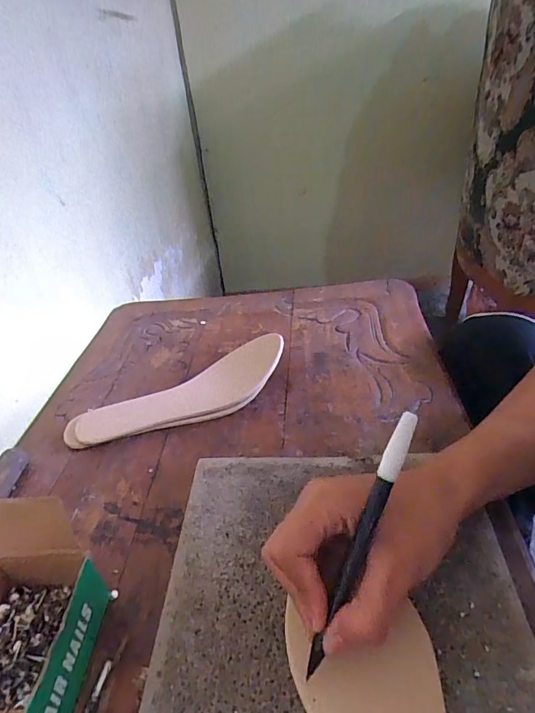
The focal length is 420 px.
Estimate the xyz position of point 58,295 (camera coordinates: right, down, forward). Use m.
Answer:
(-0.265, -0.077, 0.540)

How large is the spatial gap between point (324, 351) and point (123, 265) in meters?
0.413

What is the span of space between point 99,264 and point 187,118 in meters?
0.560

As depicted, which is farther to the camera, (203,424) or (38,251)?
(38,251)

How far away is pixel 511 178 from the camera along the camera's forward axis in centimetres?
73.3

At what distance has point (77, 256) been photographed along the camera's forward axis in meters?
0.585

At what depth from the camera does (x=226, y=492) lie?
34.2cm

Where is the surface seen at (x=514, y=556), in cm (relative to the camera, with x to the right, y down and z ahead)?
(17.1, 13.9, 29.3)

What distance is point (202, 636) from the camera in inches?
10.11

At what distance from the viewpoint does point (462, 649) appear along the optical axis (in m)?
0.237

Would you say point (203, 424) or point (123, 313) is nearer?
point (203, 424)

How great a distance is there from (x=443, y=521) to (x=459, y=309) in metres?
1.233

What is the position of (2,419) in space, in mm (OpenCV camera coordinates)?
(-273, 65, 437)

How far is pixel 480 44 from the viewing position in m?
1.129

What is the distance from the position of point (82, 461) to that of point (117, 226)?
429 millimetres

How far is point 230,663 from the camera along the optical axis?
24.4 cm

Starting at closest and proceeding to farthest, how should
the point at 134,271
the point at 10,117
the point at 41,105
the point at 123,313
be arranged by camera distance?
the point at 10,117 → the point at 41,105 → the point at 123,313 → the point at 134,271

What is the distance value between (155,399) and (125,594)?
19.8cm

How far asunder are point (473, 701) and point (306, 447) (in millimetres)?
208

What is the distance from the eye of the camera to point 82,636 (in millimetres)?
260

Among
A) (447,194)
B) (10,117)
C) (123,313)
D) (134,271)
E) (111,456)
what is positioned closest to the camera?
(111,456)

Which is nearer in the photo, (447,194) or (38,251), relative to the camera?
(38,251)

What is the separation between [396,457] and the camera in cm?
22.8
